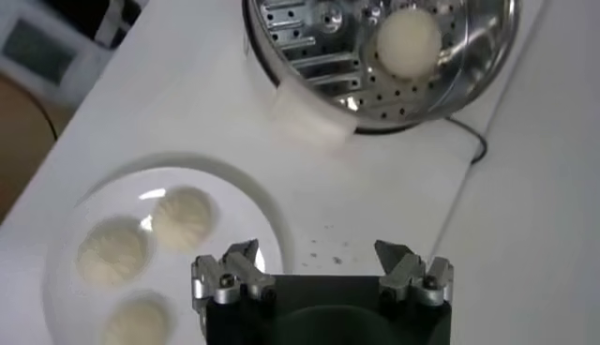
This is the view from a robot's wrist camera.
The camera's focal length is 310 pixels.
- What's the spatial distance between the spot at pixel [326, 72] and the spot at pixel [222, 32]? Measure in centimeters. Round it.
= 22
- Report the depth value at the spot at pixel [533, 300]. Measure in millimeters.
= 574
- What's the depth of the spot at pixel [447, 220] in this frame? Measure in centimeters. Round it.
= 54
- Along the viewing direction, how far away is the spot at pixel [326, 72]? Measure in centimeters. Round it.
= 36
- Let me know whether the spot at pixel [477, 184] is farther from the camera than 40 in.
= no
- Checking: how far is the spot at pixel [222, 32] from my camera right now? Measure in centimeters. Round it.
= 48
